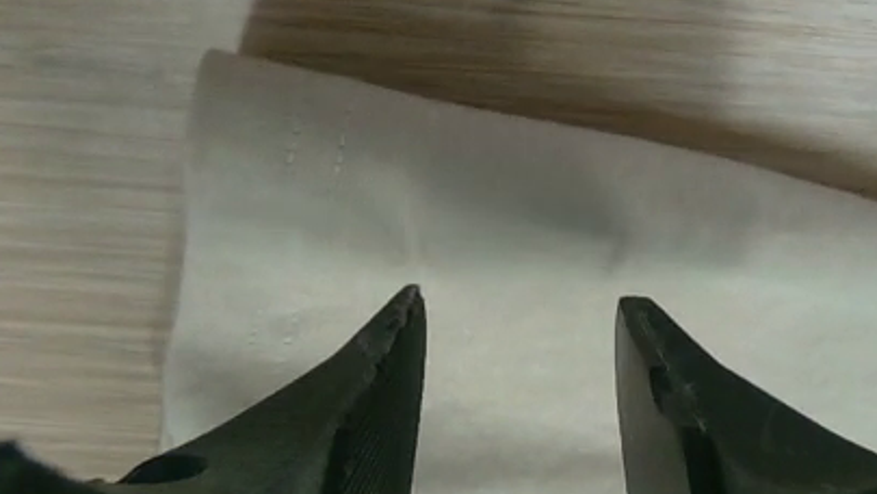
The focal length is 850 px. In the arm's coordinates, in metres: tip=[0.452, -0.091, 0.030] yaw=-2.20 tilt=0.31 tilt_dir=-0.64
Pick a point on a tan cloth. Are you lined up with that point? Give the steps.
Tan cloth: pixel (338, 191)
Where the gripper would land: (526, 259)
Offset right in the picture ≈ -0.035 m
Offset up in the picture ≈ 0.014 m
Picture right, in the arm's axes = (cos(yaw), sin(yaw)) = (cos(-2.20), sin(-2.20)) = (-0.589, -0.808)
Picture up, in the arm's axes = (-sin(yaw), cos(yaw)) = (0.808, -0.589)
Move = offset right × picture right + offset up × picture up = -0.035 × (-0.589, -0.808) + 0.014 × (0.808, -0.589) = (0.032, 0.020) m
New position = tip + move = (0.452, -0.091) + (0.032, 0.020) = (0.484, -0.071) m
Distance to move = √(0.032² + 0.020²) = 0.038 m
Lined up (within 0.02 m)? 0.038 ≥ 0.02, so no
